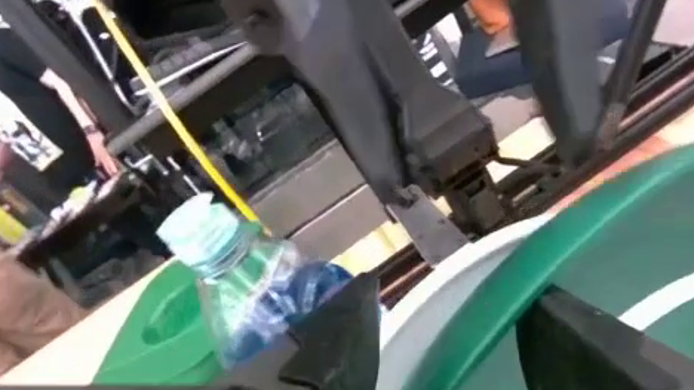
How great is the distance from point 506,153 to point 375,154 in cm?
52.0

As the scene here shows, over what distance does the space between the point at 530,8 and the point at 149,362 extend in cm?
34.5

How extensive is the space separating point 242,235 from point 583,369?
192 mm

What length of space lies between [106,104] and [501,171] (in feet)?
1.75

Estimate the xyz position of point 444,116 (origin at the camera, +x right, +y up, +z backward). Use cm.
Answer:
(9.7, 7.7, -47.3)

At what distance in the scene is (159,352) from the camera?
1.157 feet

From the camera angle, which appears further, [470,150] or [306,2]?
[470,150]

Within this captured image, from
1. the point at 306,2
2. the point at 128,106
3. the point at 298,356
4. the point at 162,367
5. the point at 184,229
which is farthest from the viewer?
the point at 128,106

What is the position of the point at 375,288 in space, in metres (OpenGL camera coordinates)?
(0.006, -0.019, -0.099)

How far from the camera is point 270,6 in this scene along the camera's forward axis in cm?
12.7

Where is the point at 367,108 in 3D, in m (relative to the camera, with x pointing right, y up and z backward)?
(0.006, 0.022, -0.127)

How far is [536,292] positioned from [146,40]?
0.14m

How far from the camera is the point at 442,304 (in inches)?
6.51

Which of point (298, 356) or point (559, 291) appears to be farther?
point (559, 291)

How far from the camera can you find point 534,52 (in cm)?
12.4

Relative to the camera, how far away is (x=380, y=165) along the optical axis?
127 mm

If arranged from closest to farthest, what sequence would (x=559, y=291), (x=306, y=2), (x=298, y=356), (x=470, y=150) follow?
1. (x=298, y=356)
2. (x=559, y=291)
3. (x=306, y=2)
4. (x=470, y=150)

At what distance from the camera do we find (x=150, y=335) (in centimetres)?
39.0

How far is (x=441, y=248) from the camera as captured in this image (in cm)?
49.5

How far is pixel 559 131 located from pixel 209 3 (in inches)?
4.39

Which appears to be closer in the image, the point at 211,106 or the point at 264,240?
the point at 264,240

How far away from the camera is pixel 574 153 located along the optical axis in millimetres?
124

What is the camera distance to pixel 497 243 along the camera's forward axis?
17.6 cm
